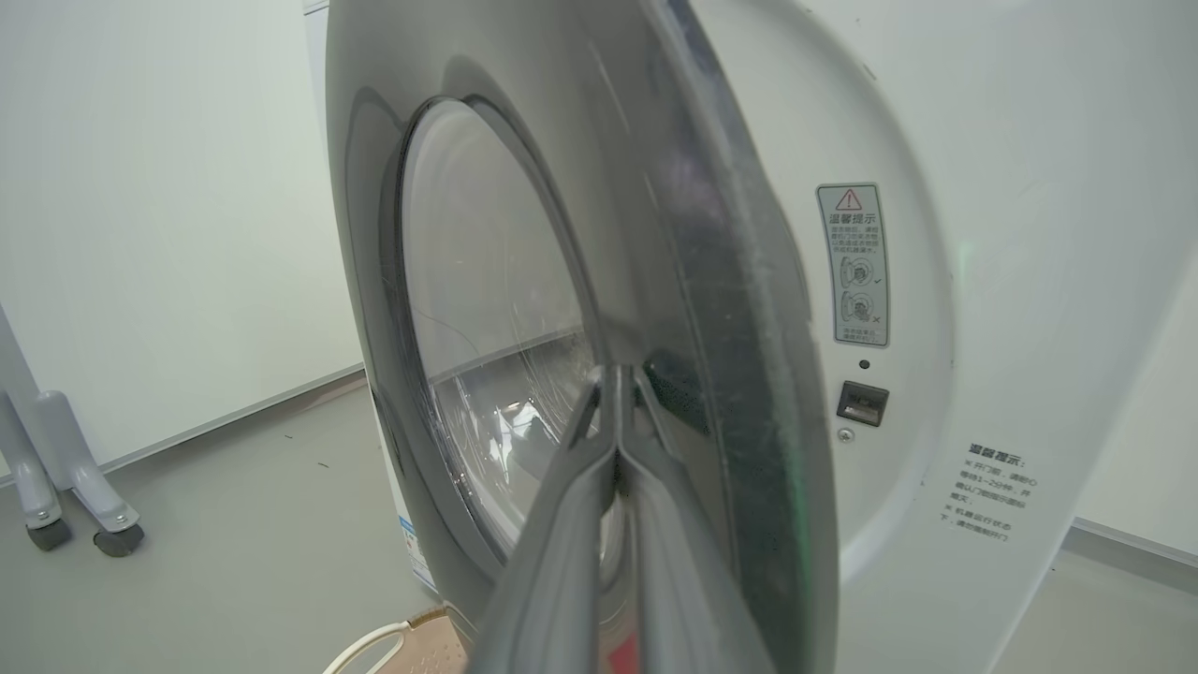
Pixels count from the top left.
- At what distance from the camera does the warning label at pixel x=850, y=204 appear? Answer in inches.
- about 8.2 inches
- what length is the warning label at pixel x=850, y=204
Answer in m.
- about 0.076 meters
